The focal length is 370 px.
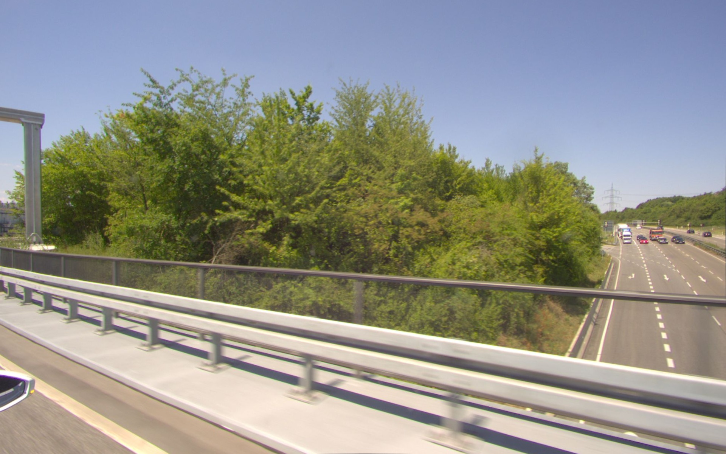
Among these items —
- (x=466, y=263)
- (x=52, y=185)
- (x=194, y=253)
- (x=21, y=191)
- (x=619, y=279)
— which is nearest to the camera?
(x=194, y=253)

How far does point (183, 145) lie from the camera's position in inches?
579

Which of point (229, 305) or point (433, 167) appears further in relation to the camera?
point (433, 167)

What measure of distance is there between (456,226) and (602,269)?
3936cm

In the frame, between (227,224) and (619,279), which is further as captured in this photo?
(619,279)

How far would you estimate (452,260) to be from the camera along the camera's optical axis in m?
20.4

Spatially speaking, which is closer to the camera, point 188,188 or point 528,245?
point 188,188

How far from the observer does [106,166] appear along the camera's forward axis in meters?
19.9

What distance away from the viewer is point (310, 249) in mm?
19958

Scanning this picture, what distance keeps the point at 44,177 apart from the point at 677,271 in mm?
72559

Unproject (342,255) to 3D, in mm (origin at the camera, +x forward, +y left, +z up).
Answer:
(20909, 1161, -1174)

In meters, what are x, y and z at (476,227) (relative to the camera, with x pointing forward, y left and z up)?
(22.64, -6.89, 0.39)

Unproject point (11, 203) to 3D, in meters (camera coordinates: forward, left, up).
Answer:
(24.65, 23.39, 1.93)

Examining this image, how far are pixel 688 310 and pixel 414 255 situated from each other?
95.8ft

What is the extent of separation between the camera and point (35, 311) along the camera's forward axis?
6.98 metres

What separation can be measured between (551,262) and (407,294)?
14209mm

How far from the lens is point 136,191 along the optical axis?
21310mm

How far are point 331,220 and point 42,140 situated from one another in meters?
17.1

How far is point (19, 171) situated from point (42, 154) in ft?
12.9

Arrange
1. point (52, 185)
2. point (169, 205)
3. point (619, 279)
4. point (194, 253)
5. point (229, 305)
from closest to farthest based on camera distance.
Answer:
point (229, 305) < point (194, 253) < point (169, 205) < point (52, 185) < point (619, 279)

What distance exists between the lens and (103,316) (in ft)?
21.2

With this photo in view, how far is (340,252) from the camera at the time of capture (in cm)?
2276

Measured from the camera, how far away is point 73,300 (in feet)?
20.4
